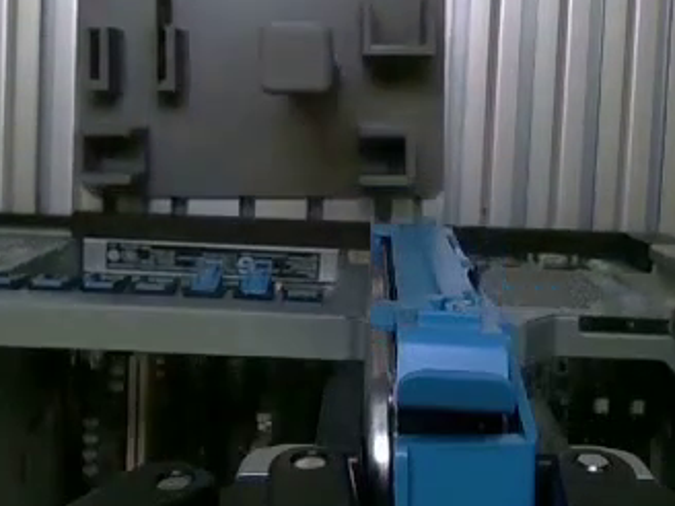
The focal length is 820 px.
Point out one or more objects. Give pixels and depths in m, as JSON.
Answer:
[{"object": "disk", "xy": [453, 467], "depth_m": 0.120}]

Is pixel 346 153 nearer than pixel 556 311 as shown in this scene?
No

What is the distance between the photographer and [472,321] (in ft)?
0.463

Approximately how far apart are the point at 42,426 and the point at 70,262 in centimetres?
8.4

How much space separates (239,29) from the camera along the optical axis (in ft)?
1.477

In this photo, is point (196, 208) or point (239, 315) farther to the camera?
point (196, 208)

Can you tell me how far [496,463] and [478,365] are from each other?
0.048 feet

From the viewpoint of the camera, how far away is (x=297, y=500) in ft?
0.357

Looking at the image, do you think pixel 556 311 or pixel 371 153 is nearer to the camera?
pixel 556 311

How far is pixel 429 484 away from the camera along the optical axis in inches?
4.74

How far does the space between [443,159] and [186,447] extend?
217mm

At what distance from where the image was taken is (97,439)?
46.8cm

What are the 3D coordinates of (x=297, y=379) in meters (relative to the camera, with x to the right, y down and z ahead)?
(-0.022, 0.070, 0.465)

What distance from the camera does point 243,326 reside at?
1.012 ft

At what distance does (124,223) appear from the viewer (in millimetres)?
460

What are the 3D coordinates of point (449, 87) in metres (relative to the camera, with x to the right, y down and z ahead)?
(0.065, -0.096, 0.461)

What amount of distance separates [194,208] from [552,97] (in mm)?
216

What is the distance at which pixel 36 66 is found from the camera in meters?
0.462
